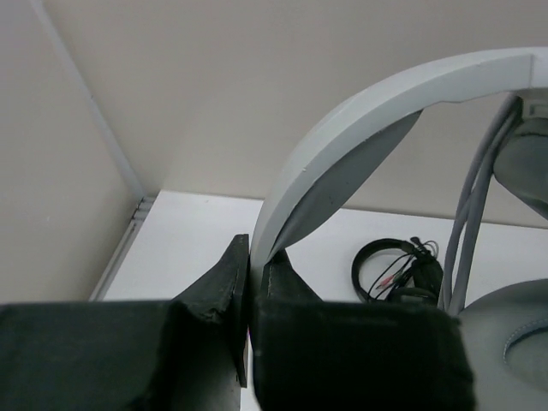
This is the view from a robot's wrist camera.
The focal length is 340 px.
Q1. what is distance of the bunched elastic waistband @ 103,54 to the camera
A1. This photo doesn't show any bunched elastic waistband.

Q2. Where in the image can you see the wide headband?
A2. 342,145

